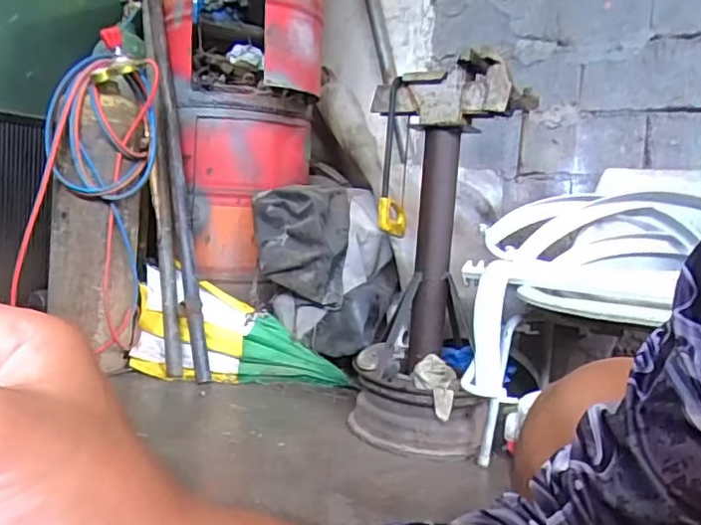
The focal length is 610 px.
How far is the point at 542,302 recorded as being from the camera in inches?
52.12

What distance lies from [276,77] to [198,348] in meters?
0.865

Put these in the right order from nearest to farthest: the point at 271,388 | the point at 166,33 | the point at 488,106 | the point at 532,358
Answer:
the point at 488,106, the point at 532,358, the point at 271,388, the point at 166,33

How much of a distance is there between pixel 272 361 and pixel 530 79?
1224mm

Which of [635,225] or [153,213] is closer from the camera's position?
[635,225]

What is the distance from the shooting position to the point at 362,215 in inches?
76.33

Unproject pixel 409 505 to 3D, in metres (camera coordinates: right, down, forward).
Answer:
(0.119, 0.492, 1.231)

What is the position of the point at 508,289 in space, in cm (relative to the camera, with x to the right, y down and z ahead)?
(36.5, 6.3, 142.1)

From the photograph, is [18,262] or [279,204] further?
[18,262]

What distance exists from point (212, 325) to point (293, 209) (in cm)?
44.5

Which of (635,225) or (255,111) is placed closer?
(635,225)

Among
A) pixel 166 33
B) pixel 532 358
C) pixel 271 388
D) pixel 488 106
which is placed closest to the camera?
pixel 488 106

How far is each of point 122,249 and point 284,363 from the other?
2.025 feet

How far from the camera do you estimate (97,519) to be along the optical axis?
0.158 m

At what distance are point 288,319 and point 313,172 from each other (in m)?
0.813

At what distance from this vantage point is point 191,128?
204.4cm

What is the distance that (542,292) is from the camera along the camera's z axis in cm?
131.6

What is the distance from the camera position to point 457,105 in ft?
4.603

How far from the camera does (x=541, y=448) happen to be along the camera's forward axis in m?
0.390

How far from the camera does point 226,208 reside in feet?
6.972

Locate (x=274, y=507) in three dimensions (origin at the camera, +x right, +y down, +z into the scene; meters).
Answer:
(-0.146, 0.470, 1.155)

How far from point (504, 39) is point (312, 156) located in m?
0.831

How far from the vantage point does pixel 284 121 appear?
210.2 cm
